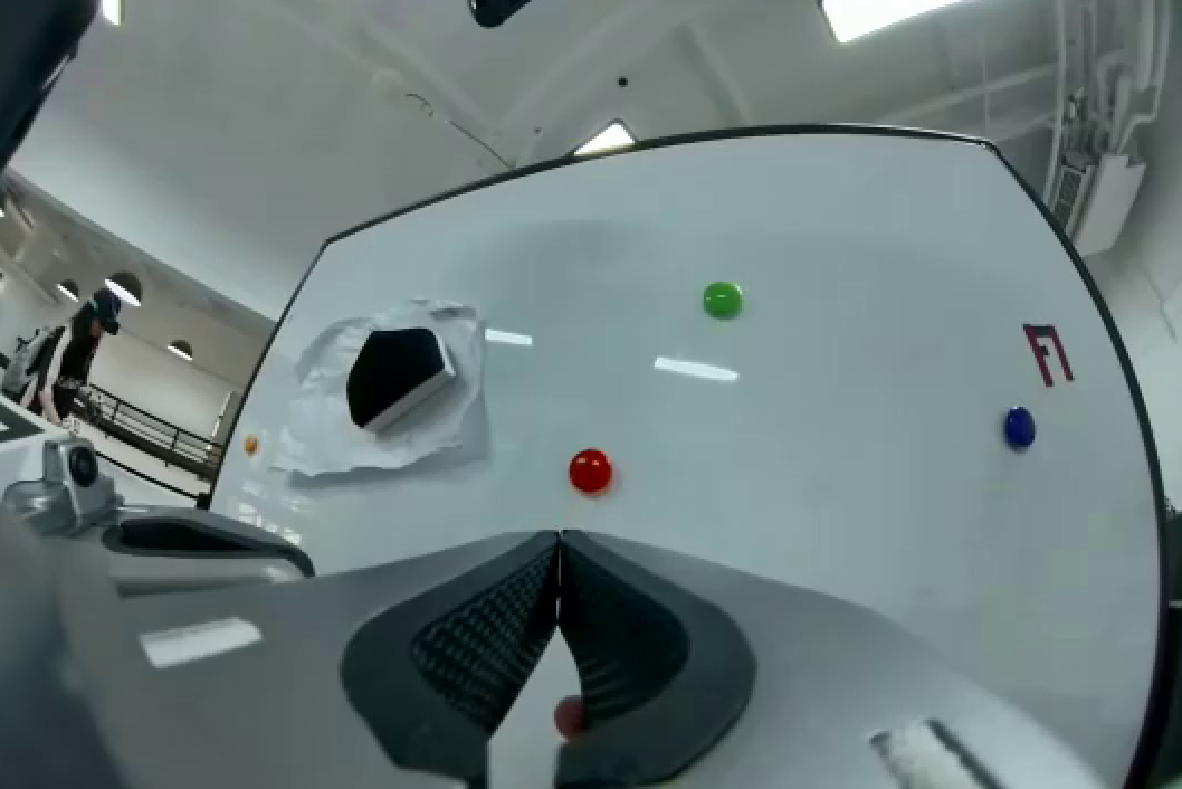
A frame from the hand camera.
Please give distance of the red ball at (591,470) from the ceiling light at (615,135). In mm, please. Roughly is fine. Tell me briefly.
Around 1660 mm.
